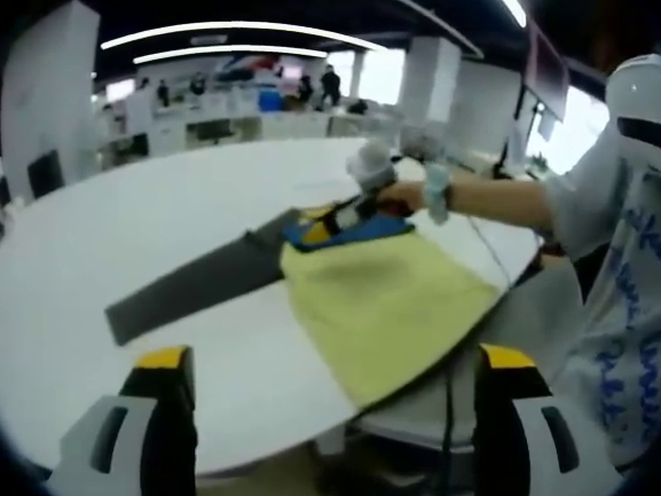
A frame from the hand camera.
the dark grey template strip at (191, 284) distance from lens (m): 0.349
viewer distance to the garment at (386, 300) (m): 0.378
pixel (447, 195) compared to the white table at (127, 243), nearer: pixel (447, 195)
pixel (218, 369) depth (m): 0.250
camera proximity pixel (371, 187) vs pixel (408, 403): pixel (408, 403)
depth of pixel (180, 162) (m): 0.806
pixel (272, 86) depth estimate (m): 5.112
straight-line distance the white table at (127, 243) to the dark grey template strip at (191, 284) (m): 0.233
